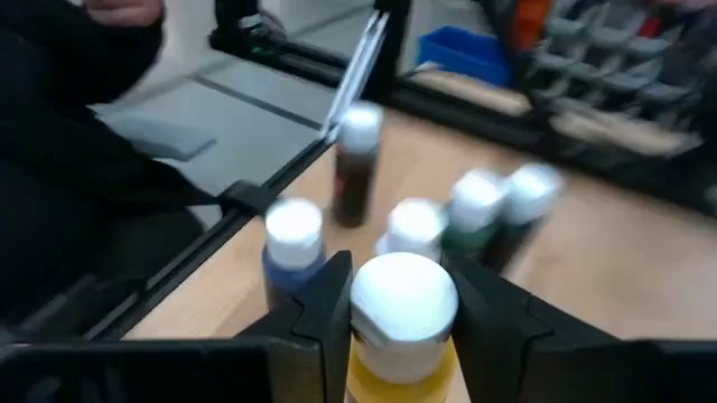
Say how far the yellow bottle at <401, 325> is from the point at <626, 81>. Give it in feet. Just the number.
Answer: 6.7
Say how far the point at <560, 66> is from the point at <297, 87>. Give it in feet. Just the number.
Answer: 4.7
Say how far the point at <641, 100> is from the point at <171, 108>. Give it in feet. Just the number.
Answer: 7.5
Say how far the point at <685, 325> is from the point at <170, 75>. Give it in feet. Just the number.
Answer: 8.4
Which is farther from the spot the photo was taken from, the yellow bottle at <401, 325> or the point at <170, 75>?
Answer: point at <170, 75>
